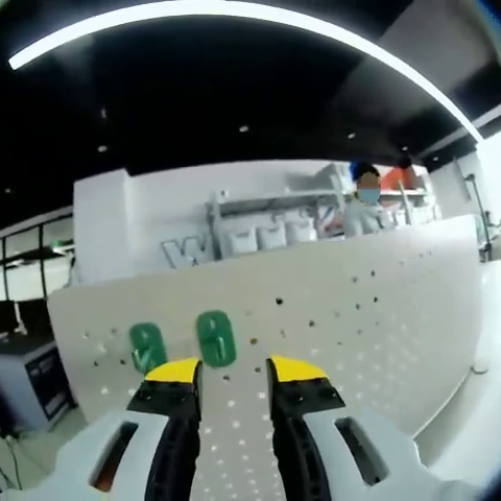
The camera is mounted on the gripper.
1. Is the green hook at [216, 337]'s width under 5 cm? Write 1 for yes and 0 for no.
1
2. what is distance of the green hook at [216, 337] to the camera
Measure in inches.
6.1
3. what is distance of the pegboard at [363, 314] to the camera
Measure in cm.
17.7
